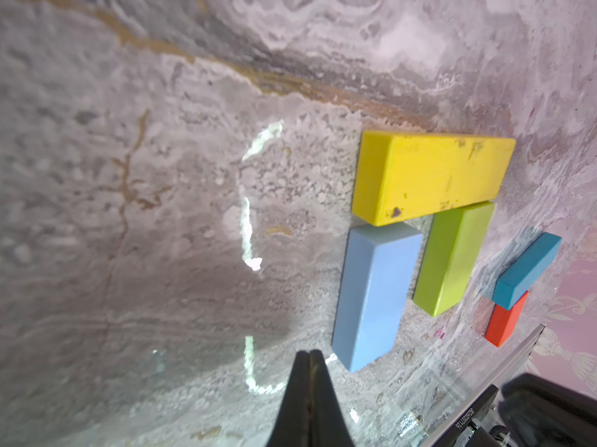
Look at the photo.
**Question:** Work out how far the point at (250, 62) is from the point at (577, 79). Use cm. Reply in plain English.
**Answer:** The actual distance between the point at (250, 62) and the point at (577, 79) is close to 23.4 cm.

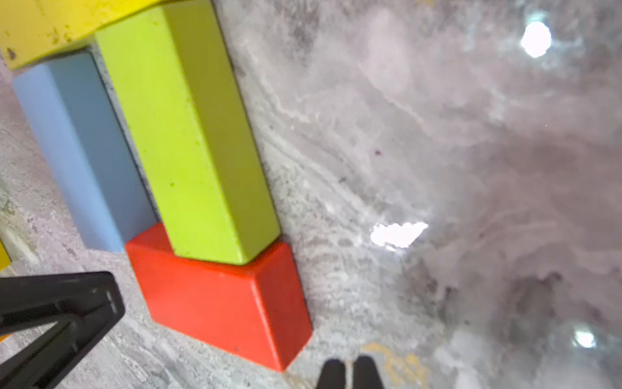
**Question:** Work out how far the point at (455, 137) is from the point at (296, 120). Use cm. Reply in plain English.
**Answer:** The actual distance between the point at (455, 137) and the point at (296, 120) is close to 3.9 cm.

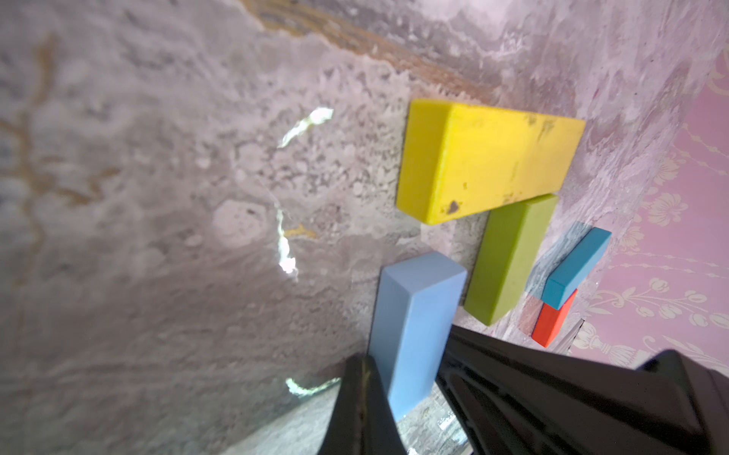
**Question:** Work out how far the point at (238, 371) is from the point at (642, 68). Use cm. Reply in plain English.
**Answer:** The actual distance between the point at (238, 371) and the point at (642, 68) is close to 27.3 cm.

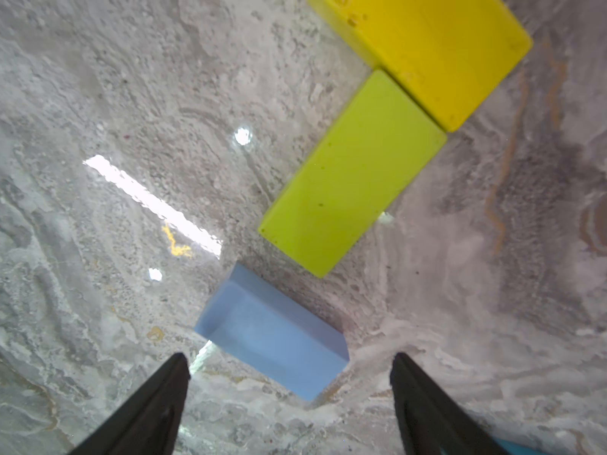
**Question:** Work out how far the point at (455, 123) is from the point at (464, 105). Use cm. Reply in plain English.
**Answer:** The actual distance between the point at (455, 123) and the point at (464, 105) is close to 0.5 cm.

